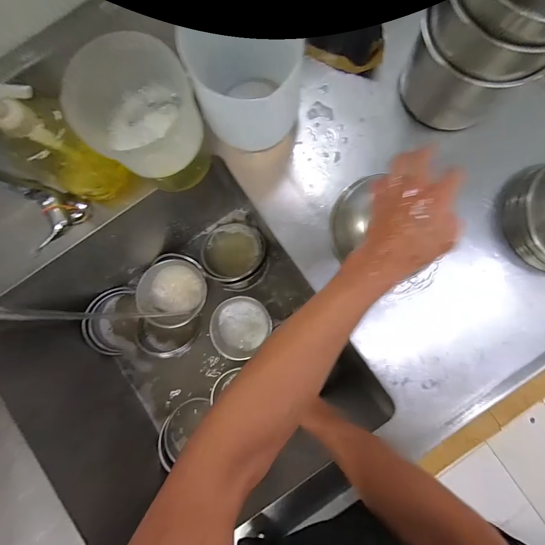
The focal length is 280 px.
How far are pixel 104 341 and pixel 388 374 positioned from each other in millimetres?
684

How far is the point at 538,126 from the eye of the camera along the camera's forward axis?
44.5cm

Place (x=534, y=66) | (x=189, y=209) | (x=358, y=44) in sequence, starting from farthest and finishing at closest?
(x=189, y=209), (x=358, y=44), (x=534, y=66)

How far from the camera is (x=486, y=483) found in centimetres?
118.5

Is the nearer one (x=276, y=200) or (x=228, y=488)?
(x=228, y=488)

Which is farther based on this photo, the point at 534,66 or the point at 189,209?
the point at 189,209

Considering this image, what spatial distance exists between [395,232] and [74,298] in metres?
0.67

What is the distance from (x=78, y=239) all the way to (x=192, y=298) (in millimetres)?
326

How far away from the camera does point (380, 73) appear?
1.545ft

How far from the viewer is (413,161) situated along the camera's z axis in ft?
1.01

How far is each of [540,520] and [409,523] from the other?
1.50 m

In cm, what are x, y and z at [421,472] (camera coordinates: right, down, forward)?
(16.9, 22.6, 32.1)

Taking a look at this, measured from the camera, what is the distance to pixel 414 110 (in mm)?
455

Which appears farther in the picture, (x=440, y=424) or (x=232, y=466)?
(x=440, y=424)

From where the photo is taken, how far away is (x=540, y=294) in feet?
1.44

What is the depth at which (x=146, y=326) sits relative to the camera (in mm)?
764

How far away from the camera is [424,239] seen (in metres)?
0.27

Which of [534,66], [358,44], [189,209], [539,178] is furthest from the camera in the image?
[189,209]

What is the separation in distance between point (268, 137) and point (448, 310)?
0.40 meters

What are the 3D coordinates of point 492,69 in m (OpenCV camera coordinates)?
(0.281, -0.260, 0.357)

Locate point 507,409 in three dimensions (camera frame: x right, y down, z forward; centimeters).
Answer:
(102.0, 59.5, 122.5)

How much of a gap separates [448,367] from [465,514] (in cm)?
20.0

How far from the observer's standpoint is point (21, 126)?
0.31 metres
